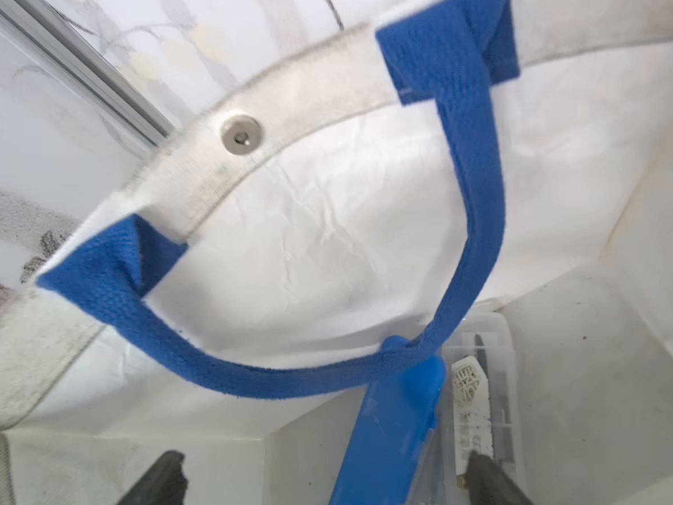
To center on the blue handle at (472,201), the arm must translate right.
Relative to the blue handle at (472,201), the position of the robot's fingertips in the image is lower.
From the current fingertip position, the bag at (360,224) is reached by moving 2 centimeters right, 1 centimeter up and 12 centimeters forward.
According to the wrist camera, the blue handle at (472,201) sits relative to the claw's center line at 4 centimeters up.
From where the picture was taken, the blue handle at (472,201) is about 15 centimeters away.
